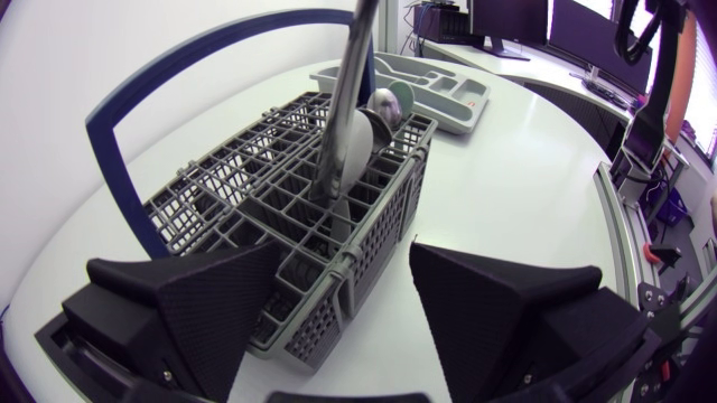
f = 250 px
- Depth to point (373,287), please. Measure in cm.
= 22.1
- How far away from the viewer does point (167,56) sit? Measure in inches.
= 2.9
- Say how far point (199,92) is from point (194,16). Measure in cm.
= 20.6
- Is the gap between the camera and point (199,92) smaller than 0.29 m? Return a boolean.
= False
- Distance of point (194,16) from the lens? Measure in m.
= 0.435
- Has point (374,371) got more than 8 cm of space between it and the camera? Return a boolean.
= True
